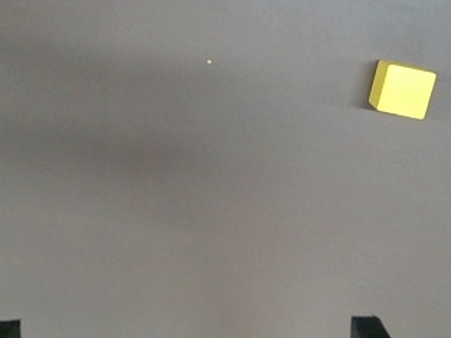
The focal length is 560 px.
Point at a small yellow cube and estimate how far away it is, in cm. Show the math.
Pixel: (401, 91)
Opposite edges: (374, 83), (430, 96)
Size in pixels = sqrt((430 - 374)**2 + (96 - 83)**2) = 57 px
Actual size ~ 5.7 cm
Depth = focal length * actual size / size in pixels = 560 * 5.7 / 57 = 56.0 cm
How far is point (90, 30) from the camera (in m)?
0.624
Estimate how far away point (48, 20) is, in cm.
62.4
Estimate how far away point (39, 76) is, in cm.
64.0
